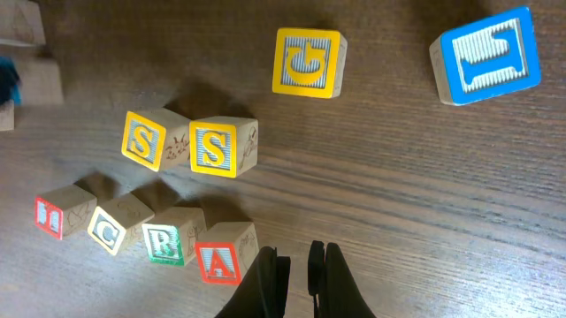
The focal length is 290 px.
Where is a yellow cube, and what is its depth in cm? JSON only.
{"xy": [156, 129], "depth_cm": 17.3}
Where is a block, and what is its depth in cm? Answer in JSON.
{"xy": [484, 54], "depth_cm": 11.4}
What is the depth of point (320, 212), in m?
0.18
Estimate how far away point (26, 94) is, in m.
0.25
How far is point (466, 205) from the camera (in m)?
0.16
